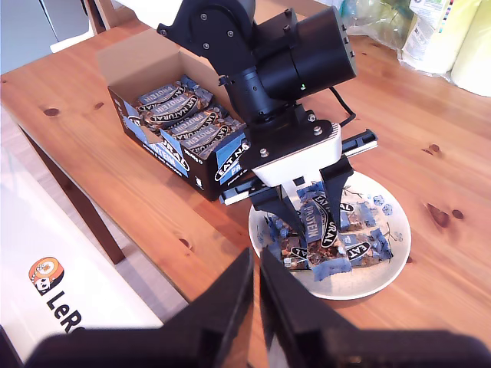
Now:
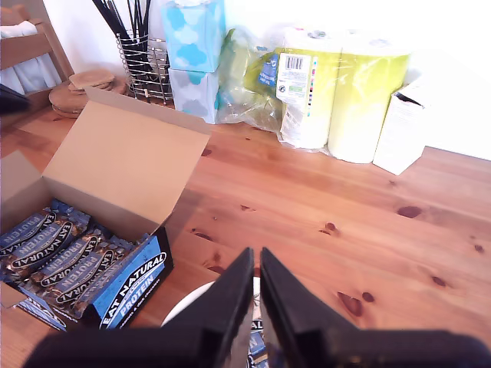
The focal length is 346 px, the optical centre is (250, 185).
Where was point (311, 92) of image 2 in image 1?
[450, 5]
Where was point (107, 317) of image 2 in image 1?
[222, 169]
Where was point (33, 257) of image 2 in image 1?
[166, 117]
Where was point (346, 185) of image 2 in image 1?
[462, 113]
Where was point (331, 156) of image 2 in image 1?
[453, 83]
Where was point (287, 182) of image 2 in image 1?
[397, 100]
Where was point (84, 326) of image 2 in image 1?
[206, 169]
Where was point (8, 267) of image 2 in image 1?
[146, 120]
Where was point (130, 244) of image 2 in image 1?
[241, 125]
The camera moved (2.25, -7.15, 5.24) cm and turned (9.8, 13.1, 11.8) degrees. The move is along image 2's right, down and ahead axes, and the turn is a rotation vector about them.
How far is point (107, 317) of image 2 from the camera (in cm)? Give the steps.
Match in image 1: (222, 169)
Lens distortion: small
Without the rotation = (222, 169) rotated by (-9.8, -13.1, -11.8) degrees = (143, 244)
Disparity in y = 244 - 317 = -73 px
Pixels from centre = 244 - 185 = 59 px
Depth = (focal length · move down - pixels from centre · move ahead) / disparity = (346 · (-7.15) - 59 · 5.24) / (-73) = (-2473.9 - 309.16) / (-73) = -2783.06 / (-73) = 38.1 cm
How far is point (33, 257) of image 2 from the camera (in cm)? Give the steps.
Match in image 1: (166, 117)
Lens distortion: small
Without the rotation = (166, 117) rotated by (-9.8, -13.1, -11.8) degrees = (71, 202)
Disparity in y = 202 - 257 = -55 px
Pixels from centre = 202 - 185 = 17 px
Depth = (focal length · move down - pixels from centre · move ahead) / disparity = (346 · (-7.15) - 17 · 5.24) / (-55) = (-2473.9 - 89.08) / (-55) = -2562.98 / (-55) = 46.6 cm
